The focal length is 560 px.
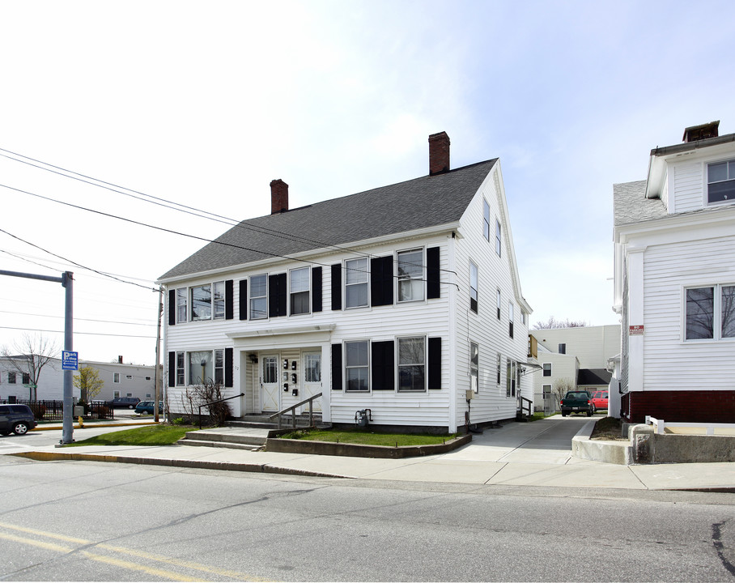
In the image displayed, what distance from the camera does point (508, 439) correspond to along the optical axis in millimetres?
15500

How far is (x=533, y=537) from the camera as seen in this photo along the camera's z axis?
5836 millimetres

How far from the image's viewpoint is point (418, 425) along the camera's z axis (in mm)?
15836

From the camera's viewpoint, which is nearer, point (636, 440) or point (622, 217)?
point (636, 440)

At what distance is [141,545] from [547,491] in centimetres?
569

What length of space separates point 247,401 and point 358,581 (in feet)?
52.1

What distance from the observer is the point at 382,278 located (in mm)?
17000

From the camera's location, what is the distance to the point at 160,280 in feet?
75.4

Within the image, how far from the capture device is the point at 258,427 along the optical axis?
18031mm

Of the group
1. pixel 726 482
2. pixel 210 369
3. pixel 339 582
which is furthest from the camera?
pixel 210 369

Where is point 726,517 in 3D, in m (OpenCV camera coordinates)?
(4.06, 2.56, 6.30)

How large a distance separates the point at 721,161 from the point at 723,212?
4.97ft

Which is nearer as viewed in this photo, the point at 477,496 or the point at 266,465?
the point at 477,496

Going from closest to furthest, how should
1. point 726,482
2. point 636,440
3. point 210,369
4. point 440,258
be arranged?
point 726,482 < point 636,440 < point 440,258 < point 210,369

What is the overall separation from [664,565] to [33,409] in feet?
128

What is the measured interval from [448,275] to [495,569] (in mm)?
11331

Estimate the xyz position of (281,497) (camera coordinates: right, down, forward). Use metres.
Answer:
(-1.34, 3.20, 8.66)

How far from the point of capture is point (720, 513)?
6.51m

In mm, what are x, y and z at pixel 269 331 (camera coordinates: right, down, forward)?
(-3285, 1349, 18781)

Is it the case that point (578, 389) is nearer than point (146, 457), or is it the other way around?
point (146, 457)

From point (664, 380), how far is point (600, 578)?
31.9ft

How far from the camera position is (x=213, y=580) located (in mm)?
4805

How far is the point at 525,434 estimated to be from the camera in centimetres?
1675
